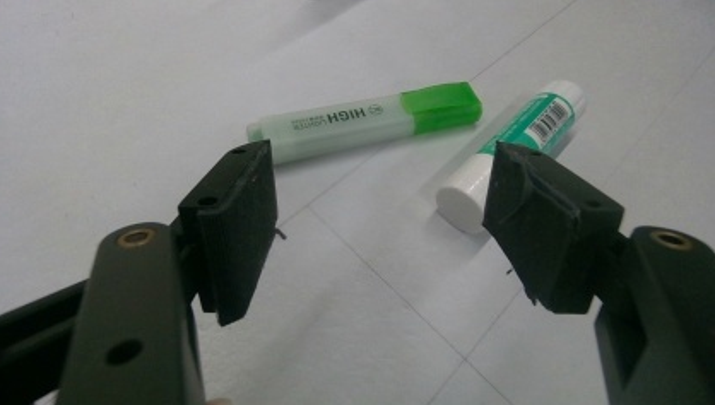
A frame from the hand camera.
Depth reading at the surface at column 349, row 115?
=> approx. 0.183 m
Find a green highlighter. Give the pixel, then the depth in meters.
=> column 363, row 122, 0.183 m
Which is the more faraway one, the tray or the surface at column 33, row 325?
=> I can't spot any tray.
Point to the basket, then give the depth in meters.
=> I don't see any basket in this image.
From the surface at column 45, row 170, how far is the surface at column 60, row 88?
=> approx. 0.057 m
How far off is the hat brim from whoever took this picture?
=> I can't tell, because I don't see any hat brim.
